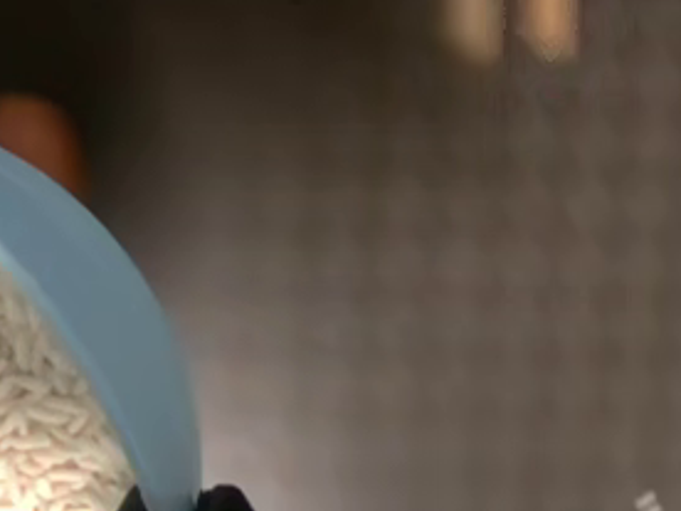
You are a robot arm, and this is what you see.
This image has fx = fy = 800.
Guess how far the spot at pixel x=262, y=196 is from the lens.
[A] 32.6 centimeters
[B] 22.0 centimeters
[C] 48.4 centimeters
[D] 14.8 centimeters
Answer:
[B]
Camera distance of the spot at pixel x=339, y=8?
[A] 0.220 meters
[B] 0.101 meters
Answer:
[A]
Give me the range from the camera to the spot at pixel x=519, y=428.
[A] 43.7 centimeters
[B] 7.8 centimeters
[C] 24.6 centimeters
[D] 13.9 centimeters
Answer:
[C]
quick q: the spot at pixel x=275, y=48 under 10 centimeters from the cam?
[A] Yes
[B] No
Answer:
[B]
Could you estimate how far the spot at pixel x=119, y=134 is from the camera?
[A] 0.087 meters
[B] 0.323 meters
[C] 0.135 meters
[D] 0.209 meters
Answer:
[D]
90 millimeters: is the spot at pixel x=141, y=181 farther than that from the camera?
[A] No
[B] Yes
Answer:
[B]
